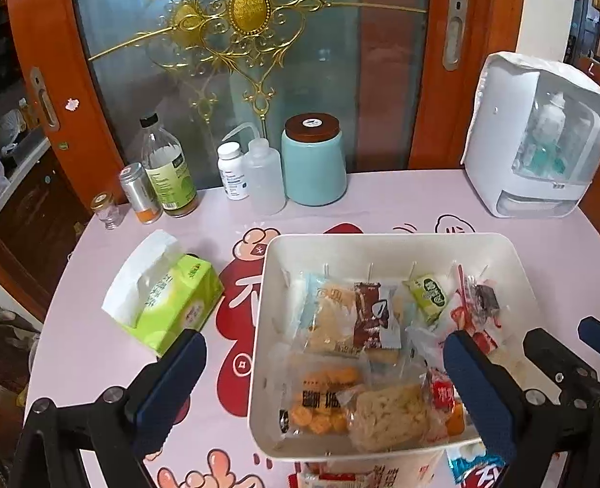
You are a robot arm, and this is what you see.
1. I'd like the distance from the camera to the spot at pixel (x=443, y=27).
372 millimeters
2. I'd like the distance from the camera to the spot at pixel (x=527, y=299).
275 millimeters
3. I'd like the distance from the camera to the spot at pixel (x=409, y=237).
344 millimeters
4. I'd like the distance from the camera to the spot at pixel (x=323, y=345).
298 millimeters
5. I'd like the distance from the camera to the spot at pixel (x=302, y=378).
265 millimeters
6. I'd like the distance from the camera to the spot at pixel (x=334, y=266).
389 millimeters
